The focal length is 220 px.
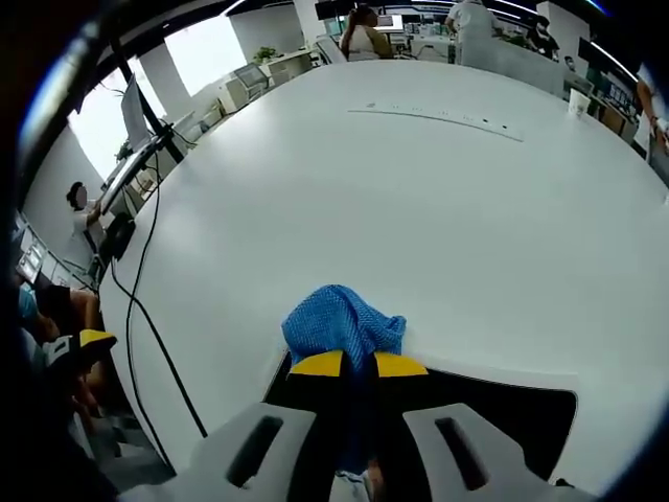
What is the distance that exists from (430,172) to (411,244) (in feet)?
0.317

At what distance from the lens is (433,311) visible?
13.8 centimetres

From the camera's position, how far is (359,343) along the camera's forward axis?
0.104m

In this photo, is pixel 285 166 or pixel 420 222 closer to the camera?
pixel 420 222

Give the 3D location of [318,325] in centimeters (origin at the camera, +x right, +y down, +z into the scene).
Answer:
(-1.5, 3.8, 11.4)

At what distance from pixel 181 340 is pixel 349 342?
0.594 ft

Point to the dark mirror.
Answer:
(503, 413)

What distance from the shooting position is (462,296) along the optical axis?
0.452ft

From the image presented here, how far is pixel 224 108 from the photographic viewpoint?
10.267 feet

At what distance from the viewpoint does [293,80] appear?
67.8cm

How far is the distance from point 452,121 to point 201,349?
43.0 centimetres

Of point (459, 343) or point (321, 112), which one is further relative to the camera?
point (321, 112)

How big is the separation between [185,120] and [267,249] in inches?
96.69

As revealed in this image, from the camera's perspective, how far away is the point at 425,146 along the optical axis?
0.236 metres

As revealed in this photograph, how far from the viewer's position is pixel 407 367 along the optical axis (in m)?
0.085

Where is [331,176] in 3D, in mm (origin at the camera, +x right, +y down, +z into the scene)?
(-16, -88, 234)

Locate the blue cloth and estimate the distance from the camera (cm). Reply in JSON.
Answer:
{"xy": [340, 326], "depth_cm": 11.1}

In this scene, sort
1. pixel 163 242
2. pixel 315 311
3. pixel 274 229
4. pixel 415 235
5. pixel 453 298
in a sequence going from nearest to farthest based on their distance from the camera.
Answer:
pixel 315 311
pixel 453 298
pixel 415 235
pixel 274 229
pixel 163 242

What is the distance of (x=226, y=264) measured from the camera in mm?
199
